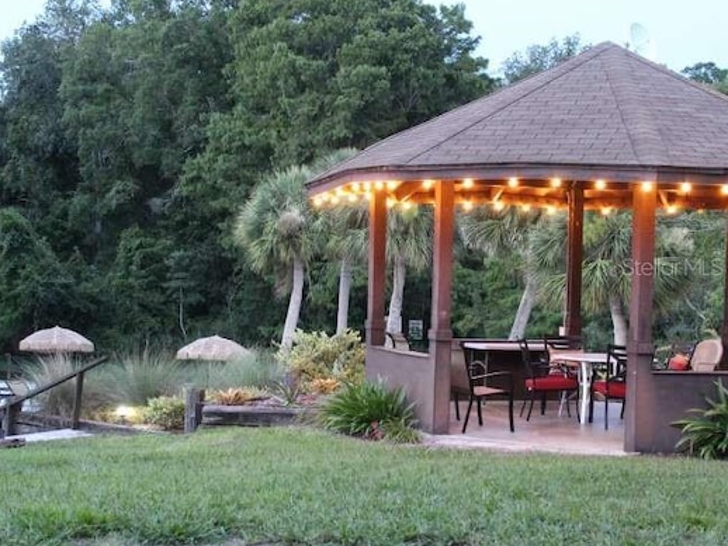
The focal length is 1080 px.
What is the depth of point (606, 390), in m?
11.094
